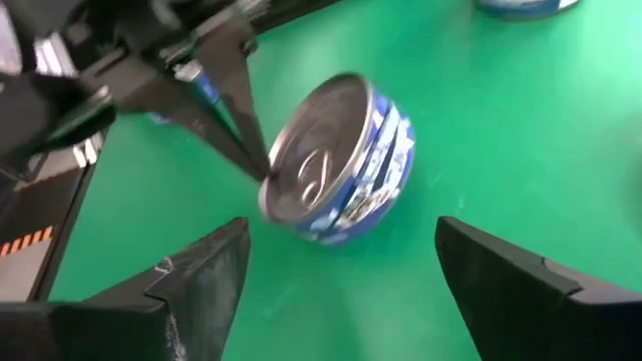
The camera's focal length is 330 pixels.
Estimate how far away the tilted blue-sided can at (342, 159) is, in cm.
15.5
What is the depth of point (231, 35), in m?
0.15
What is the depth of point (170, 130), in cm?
31.5
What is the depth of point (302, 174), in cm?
17.2
